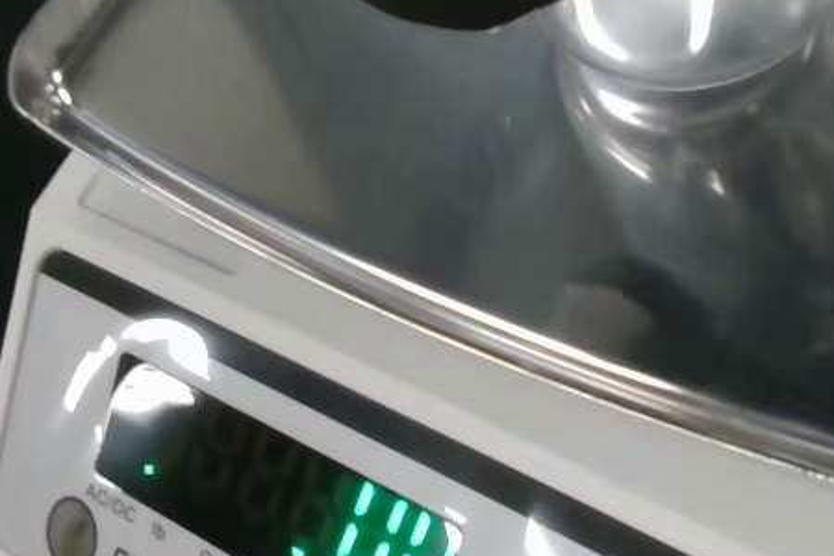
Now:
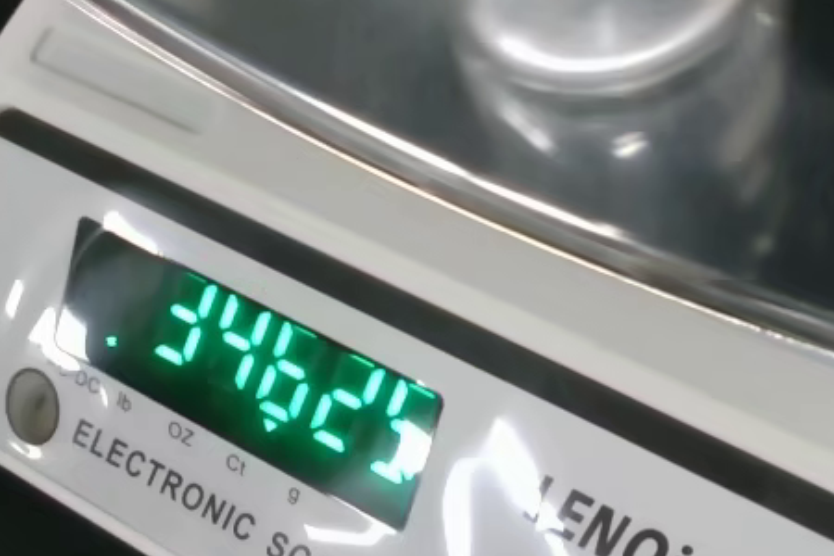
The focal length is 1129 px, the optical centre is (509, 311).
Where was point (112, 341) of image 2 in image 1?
[149, 471]
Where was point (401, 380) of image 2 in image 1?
[423, 512]
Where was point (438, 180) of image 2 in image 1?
[458, 324]
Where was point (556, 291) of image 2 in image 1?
[573, 428]
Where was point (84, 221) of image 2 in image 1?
[125, 356]
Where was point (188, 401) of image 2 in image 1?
[219, 530]
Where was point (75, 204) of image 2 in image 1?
[117, 340]
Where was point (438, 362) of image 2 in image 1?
[459, 495]
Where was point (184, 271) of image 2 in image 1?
[218, 405]
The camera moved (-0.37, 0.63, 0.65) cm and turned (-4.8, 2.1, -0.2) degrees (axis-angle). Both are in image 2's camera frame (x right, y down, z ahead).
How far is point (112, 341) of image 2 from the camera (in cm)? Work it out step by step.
Same point in image 1: (149, 471)
Lens distortion: small
With the camera's turn undone = (149, 471) rotated by (4.8, -2.1, 0.2) degrees = (106, 375)
Disparity in y = 375 - 341 = 34 px
Pixels from centre = 375 - 311 = 64 px
Depth = (focal length × move down - pixels from centre × move ahead) / disparity = (1129 × 0.63 - 64 × 0.65) / 34 = (711.27 - 41.6) / 34 = 669.67 / 34 = 19.7 cm
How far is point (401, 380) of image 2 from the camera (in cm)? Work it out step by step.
Same point in image 1: (423, 512)
Lens distortion: small
With the camera's turn undone = (423, 512) rotated by (4.8, -2.1, 0.2) degrees = (382, 416)
Disparity in y = 416 - 380 = 36 px
Pixels from centre = 416 - 311 = 105 px
Depth = (focal length × move down - pixels from centre × move ahead) / disparity = (1129 × 0.63 - 105 × 0.65) / 36 = (711.27 - 68.25) / 36 = 643.02 / 36 = 17.9 cm
